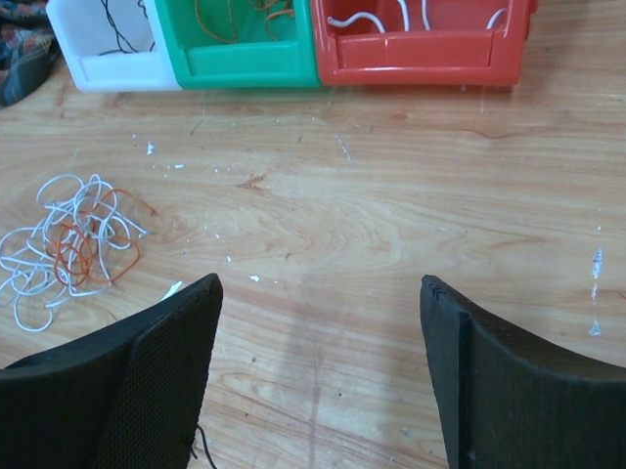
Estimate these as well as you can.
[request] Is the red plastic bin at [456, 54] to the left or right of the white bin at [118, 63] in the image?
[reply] right
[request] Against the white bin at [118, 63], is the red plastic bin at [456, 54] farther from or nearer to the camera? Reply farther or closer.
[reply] closer
